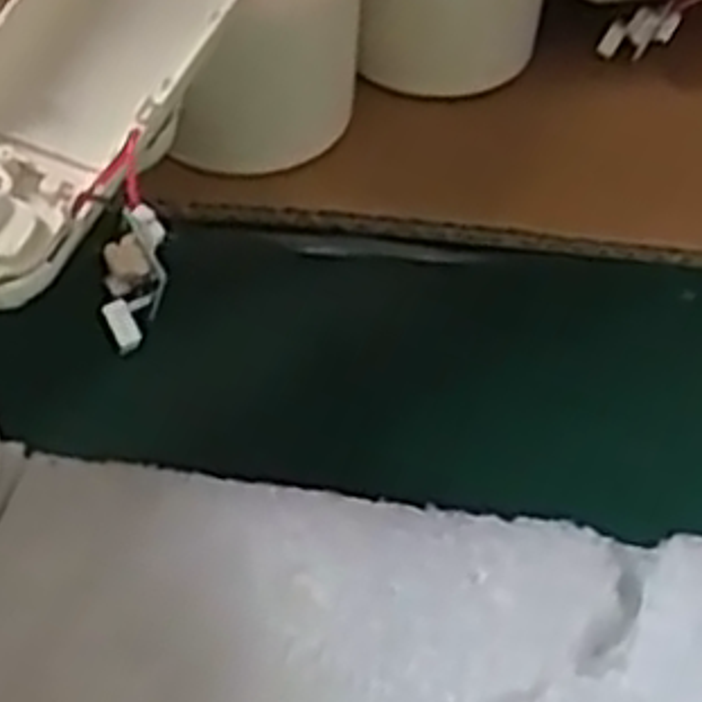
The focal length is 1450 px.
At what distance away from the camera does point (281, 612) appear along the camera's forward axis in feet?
0.85

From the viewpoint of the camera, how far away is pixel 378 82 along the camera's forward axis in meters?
0.38

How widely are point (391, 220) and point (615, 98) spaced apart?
0.257 ft

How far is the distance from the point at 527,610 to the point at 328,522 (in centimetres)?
4.1

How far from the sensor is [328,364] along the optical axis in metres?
0.35

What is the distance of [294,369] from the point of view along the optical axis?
350 mm

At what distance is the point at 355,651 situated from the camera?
254 mm

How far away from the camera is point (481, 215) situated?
0.35m

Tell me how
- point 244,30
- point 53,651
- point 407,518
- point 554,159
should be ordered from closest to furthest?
point 53,651
point 407,518
point 244,30
point 554,159

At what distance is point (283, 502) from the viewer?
11.02 inches

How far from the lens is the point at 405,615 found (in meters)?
0.26

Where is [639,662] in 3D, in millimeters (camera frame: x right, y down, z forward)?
(50, 54, 257)

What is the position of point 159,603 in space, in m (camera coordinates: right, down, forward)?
(-0.034, 0.045, 0.259)

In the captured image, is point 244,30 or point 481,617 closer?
point 481,617

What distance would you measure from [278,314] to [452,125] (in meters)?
0.07

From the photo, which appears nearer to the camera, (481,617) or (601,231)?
(481,617)

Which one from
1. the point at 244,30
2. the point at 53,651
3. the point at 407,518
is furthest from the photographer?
the point at 244,30

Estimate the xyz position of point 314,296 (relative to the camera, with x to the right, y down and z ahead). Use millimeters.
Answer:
(-9, -13, 352)

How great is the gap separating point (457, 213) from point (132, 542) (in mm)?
125

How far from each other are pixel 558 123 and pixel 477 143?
0.88 inches

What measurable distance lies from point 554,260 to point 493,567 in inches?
4.14

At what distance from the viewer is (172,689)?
246 mm

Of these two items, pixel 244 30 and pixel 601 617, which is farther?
pixel 244 30
